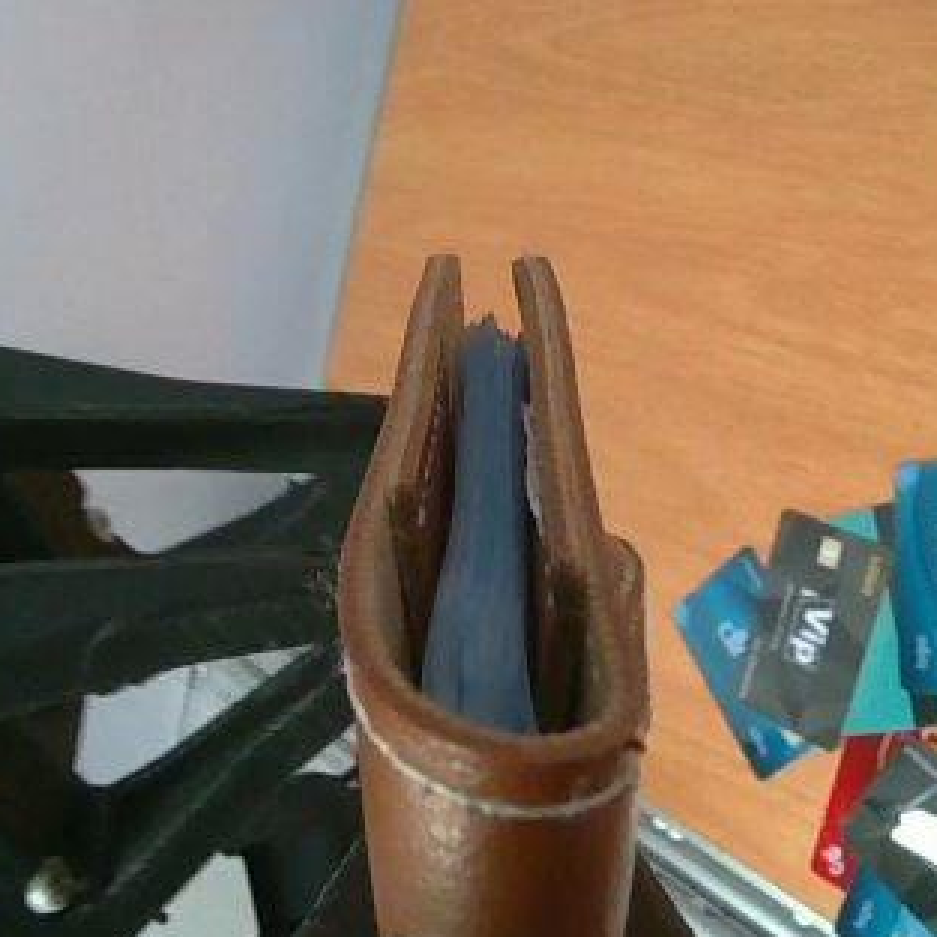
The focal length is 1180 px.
Question: Scanning this image right to left, as in Arabic, would you reach the red VIP card located at (863, 755) after or before the centre?
Answer: before

Question: After a vertical flip (top swapped with bottom), which half of the image would the red VIP card located at (863, 755) be in, right or left?
Answer: right

